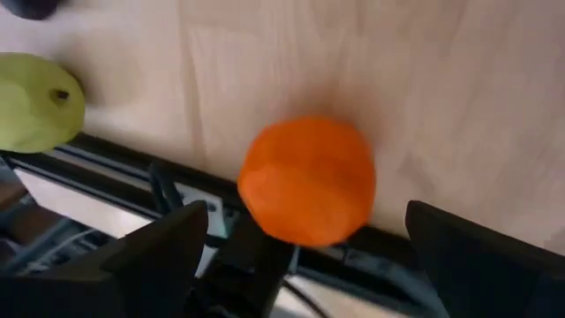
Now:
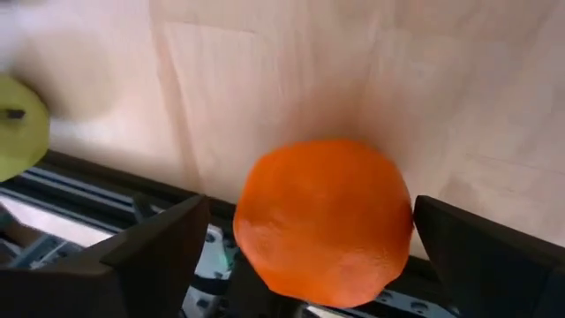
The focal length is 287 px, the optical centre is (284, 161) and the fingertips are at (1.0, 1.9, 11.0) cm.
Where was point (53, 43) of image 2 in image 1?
[97, 40]
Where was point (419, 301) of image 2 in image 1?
[386, 262]
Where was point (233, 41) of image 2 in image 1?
[241, 41]
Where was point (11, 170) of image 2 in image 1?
[54, 140]
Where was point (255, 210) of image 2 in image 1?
[257, 167]
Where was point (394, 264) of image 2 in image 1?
[360, 209]
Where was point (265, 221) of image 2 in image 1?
[265, 173]
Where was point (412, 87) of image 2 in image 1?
[372, 79]
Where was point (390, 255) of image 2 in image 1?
[358, 202]
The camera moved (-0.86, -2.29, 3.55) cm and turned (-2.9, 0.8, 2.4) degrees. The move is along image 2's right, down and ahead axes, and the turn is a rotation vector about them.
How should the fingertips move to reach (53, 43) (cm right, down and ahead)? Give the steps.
Match in image 1: (97, 40)
Lens distortion: small
With the camera's turn undone = (97, 40) rotated by (2.9, -0.8, -2.4) degrees = (82, 30)
Shift in x = 82 - 53 = 29 px
Pixels from centre = 82 - 284 = -202 px
Depth = (focal length * move right - pixels from centre * move ahead) / shift = (287 * (-0.86) - (-202) * 3.55) / 29 = (-246.82 - (-717.1)) / 29 = 470.28 / 29 = 16.2 cm
Right of the camera ~ -13.3 cm
Down from the camera ~ -6.8 cm
From the fingertips = (right, down, depth) - fingertips = (-13.3, -6.8, 16.2) - (1.0, 1.9, 11.0) = (-14.3, -8.7, 5.2) cm
Between the fingers? no
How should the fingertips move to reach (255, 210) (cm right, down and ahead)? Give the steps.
Match in image 1: (257, 167)
Lens distortion: small
With the camera's turn undone = (257, 167) rotated by (2.9, -0.8, -2.4) degrees = (253, 154)
Shift in y = 154 - 210 = -56 px
Pixels from centre = 154 - 161 = -7 px
Depth = (focal length * move down - pixels from centre * move ahead) / shift = (287 * (-2.29) - (-7) * 3.55) / (-56) = (-657.23 - (-24.85)) / (-56) = -632.38 / (-56) = 11.3 cm
Right of the camera = (x - centre x) * depth / focal length = (255 - 284) * 11.3 / 287 = -1.1 cm
Down from the camera = (y - centre y) * depth / focal length = (210 - 161) * 11.3 / 287 = 1.9 cm
From the fingertips = (right, down, depth) - fingertips = (-1.1, 1.9, 11.3) - (1.0, 1.9, 11.0) = (-2.1, 0.0, 0.3) cm
Between the fingers? maybe
